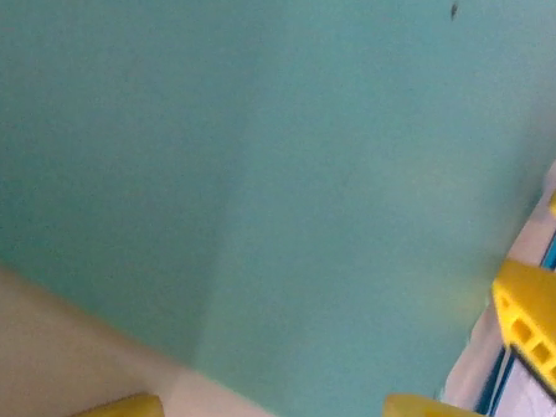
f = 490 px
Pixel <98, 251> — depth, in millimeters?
Roughly 74 millimeters
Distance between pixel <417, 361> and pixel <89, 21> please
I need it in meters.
Roughly 0.165 meters
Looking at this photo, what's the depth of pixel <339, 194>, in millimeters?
Roughly 117 millimeters
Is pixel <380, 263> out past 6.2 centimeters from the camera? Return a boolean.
True
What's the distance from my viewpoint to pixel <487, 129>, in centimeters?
Roughly 17.5 centimeters
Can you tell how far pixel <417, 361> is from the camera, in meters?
Roughly 0.184 meters
